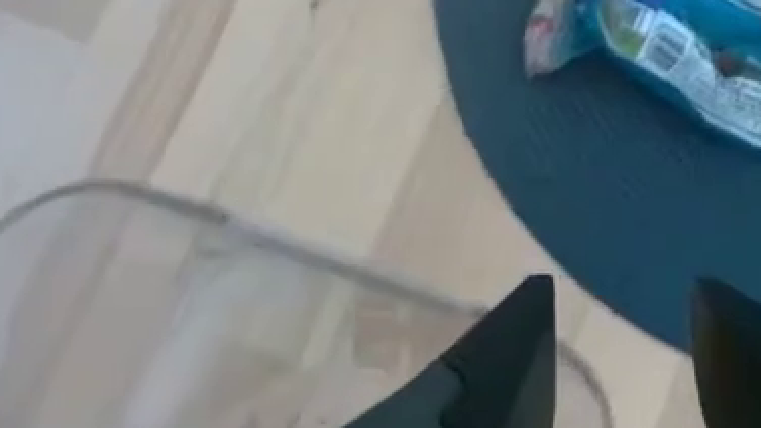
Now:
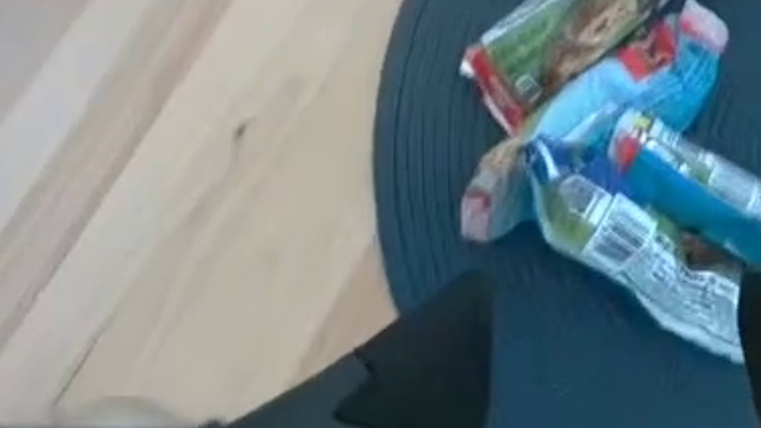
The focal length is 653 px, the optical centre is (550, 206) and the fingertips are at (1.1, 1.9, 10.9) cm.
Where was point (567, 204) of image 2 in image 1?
[619, 17]
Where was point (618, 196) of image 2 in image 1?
[660, 12]
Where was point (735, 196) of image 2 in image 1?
[758, 6]
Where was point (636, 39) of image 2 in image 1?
out of view
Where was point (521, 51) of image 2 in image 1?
out of view
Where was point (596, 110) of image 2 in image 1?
out of view
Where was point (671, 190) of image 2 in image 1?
[701, 7]
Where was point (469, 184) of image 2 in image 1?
[530, 15]
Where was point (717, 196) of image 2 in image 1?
[743, 7]
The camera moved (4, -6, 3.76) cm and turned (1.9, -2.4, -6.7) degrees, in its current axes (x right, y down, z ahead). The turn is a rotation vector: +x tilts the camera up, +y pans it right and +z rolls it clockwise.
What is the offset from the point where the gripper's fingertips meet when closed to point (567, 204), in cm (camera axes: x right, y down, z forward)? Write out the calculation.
Same point in image 1: (619, 17)
Lens distortion: small
With the camera's turn undone = (619, 17) rotated by (-1.9, 2.4, 6.7) degrees = (666, 50)
Shift in y = 50 - 204 = -154 px
Pixels from centre = 50 - 206 = -156 px
Depth = (focal length * move down - pixels from centre * move ahead) / shift = (653 * (-6) - (-156) * 3.76) / (-154) = (-3918 - (-586.56)) / (-154) = -3331.44 / (-154) = 21.6 cm
Right of the camera = (x - centre x) * depth / focal length = (567 - 550) * 21.6 / 653 = 0.6 cm
Down from the camera = (y - centre y) * depth / focal length = (204 - 206) * 21.6 / 653 = -0.1 cm
From the fingertips = (right, down, depth) - fingertips = (0.6, -0.1, 21.6) - (1.1, 1.9, 10.9) = (-0.5, -2.0, 10.7) cm
Is that point where the fingertips would close? no
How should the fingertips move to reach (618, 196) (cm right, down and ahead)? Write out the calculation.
Same point in image 1: (660, 12)
Lens distortion: small
With the camera's turn undone = (660, 12) rotated by (-1.9, 2.4, 6.7) degrees = (708, 49)
Shift in y = 49 - 196 = -147 px
Pixels from centre = 49 - 206 = -157 px
Depth = (focal length * move down - pixels from centre * move ahead) / shift = (653 * (-6) - (-157) * 3.76) / (-147) = (-3918 - (-590.32)) / (-147) = -3327.68 / (-147) = 22.6 cm
Right of the camera = (x - centre x) * depth / focal length = (618 - 550) * 22.6 / 653 = 2.4 cm
Down from the camera = (y - centre y) * depth / focal length = (196 - 206) * 22.6 / 653 = -0.3 cm
From the fingertips = (right, down, depth) - fingertips = (2.4, -0.3, 22.6) - (1.1, 1.9, 10.9) = (1.3, -2.2, 11.7) cm
Is that point where the fingertips would close? no
